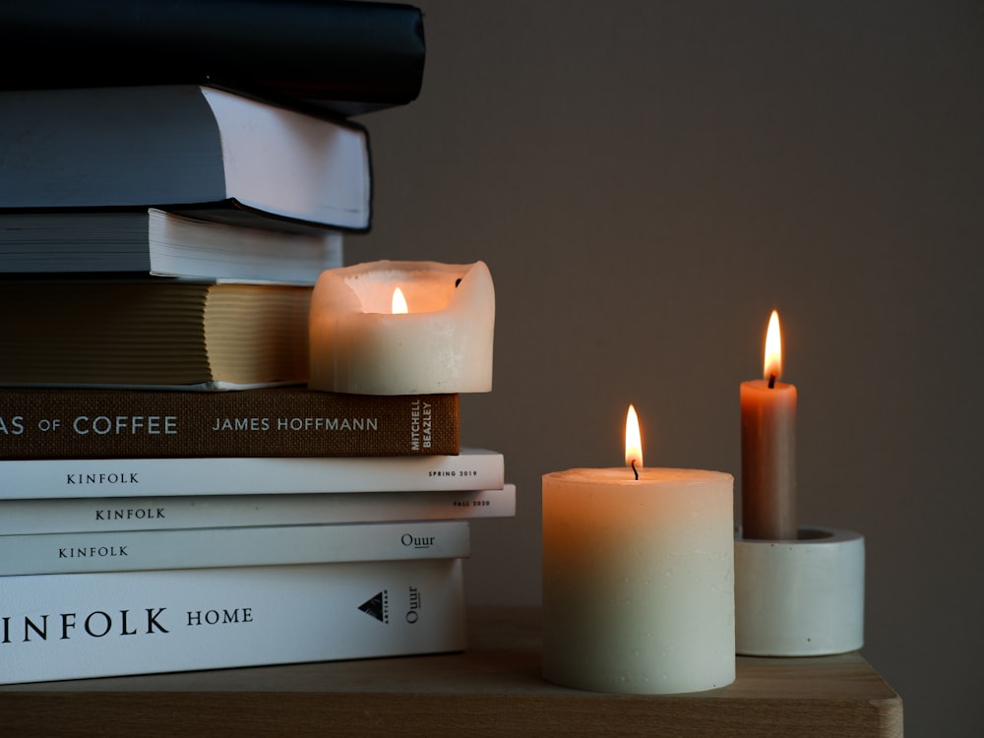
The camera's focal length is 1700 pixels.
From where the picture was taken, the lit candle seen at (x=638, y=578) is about 60.9cm away.
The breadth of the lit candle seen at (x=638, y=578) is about 6.8cm.
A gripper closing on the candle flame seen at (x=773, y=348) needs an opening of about 0.6cm.
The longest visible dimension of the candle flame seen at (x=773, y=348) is 2.9cm.
